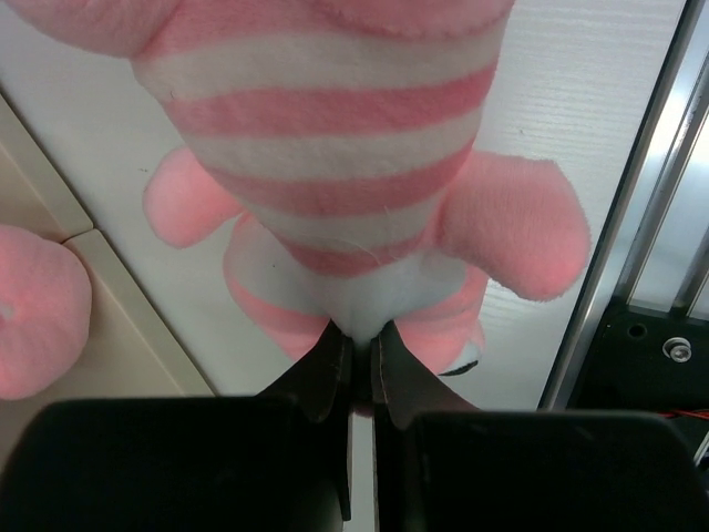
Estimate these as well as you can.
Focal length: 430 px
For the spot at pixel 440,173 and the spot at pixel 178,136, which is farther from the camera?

The spot at pixel 178,136.

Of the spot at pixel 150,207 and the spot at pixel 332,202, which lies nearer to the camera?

The spot at pixel 332,202.

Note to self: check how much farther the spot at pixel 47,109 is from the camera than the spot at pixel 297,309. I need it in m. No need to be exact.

0.13 meters.

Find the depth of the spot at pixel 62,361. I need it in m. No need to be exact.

0.25 meters.

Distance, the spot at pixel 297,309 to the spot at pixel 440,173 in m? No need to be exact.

0.07 meters.

